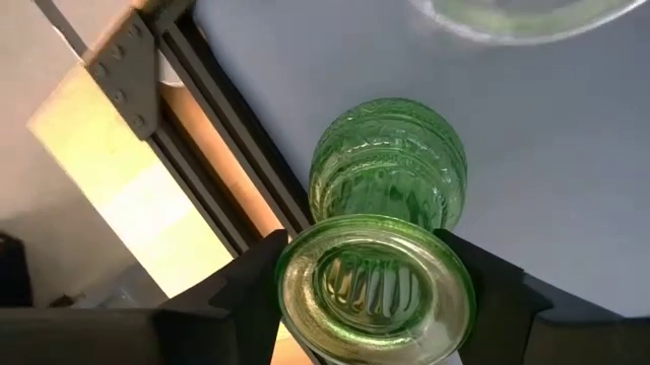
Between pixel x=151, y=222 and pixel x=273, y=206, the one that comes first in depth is pixel x=273, y=206.
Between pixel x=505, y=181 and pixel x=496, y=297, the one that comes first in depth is pixel x=496, y=297.
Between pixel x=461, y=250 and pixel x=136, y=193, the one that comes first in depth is pixel x=461, y=250.
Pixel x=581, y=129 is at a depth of 17.0 cm.
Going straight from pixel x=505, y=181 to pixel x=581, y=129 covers 4.5 cm.
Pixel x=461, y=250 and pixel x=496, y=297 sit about 1.9 cm from each other.
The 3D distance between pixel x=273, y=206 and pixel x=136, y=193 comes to 11.9 cm.
